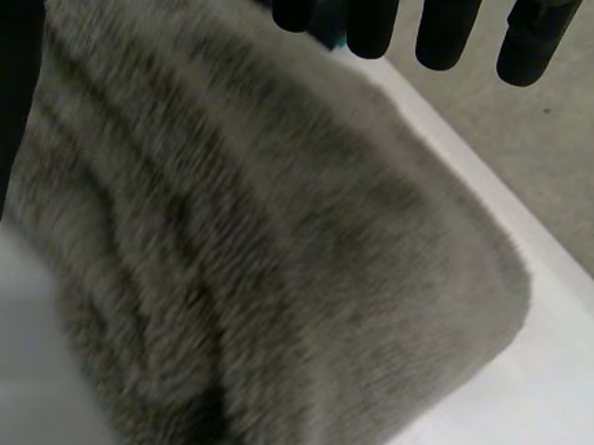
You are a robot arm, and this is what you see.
Input: Find the distance between pixel (557, 316) and the camera. Tell me briefly.
Output: About 421 millimeters.
Input: Tell me how far into the scene pixel (593, 249) sits, measured from the camera. Tell me briefly.
Output: Around 667 millimeters.
Input: Pixel (457, 160) — depth? Tell me briefly.
Output: Estimated at 665 millimeters.
Input: Distance of pixel (480, 166) from the lens? Tell me briefly.
Output: 727 millimeters, roughly.
